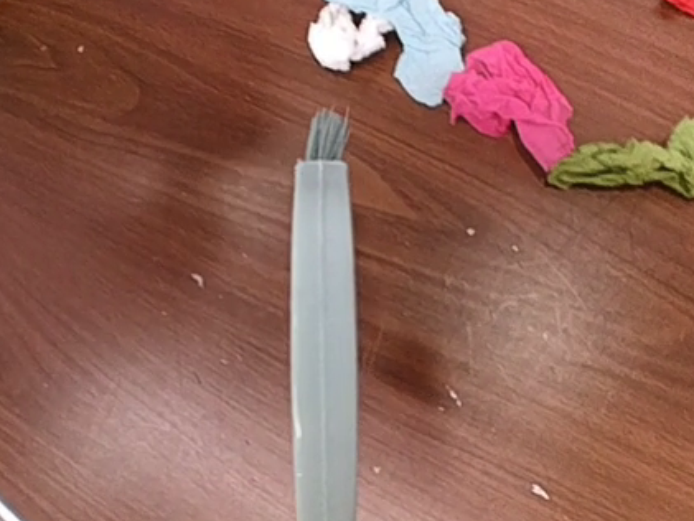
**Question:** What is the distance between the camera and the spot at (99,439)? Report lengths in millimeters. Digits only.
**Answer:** 283

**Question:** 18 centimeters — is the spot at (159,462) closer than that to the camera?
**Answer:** no

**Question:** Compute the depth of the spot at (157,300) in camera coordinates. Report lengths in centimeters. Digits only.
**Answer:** 28.8

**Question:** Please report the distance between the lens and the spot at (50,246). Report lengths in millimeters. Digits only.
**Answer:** 311

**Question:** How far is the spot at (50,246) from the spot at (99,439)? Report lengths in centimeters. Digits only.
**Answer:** 12.2

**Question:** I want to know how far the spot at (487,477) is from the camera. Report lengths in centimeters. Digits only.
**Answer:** 23.7

